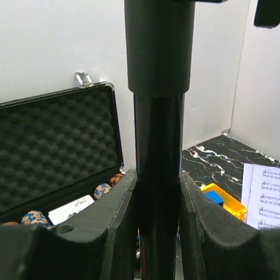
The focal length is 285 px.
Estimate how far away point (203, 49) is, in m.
0.73
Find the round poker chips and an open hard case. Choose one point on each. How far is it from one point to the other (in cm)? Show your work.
Round poker chips: at (33, 218), depth ~ 51.2 cm
Open hard case: at (37, 148), depth ~ 53.3 cm
Difference in the image plane ~ 12.7 cm
Depth difference = 53.3 - 51.2 = 2.1 cm
Total distance = sqrt(difference in the image plane**2 + depth difference**2) = sqrt(12.7**2 + 2.1**2) = 12.9 cm
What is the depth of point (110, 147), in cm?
64.0
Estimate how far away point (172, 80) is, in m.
0.09
